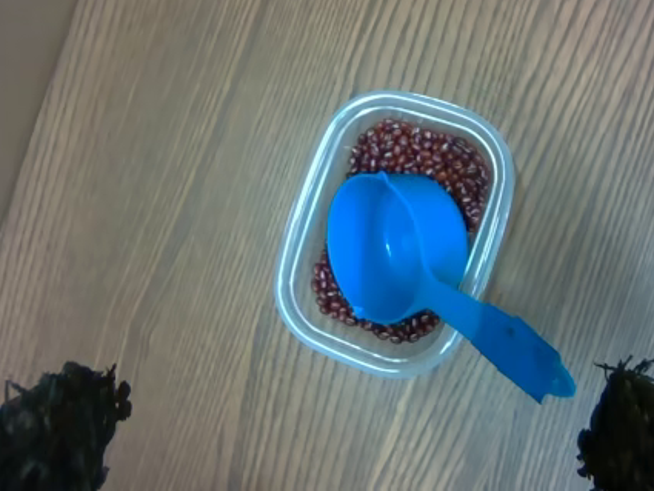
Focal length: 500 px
- how far in front of the tool tip is the blue scoop located at column 397, row 236, along the approach
(A) 11.5cm
(B) 20.4cm
- B
- how far in front of the tool tip is the bowl located at column 383, row 359, along the approach
(A) 27.2cm
(B) 15.8cm
(C) 47.1cm
(D) 81.4cm
- B
- left or right of the gripper, the blue scoop located at column 397, row 236?
(A) right
(B) left
- A
- In order to align with the bowl located at column 383, row 359, should the arm translate left or right?
(A) left
(B) right
- B
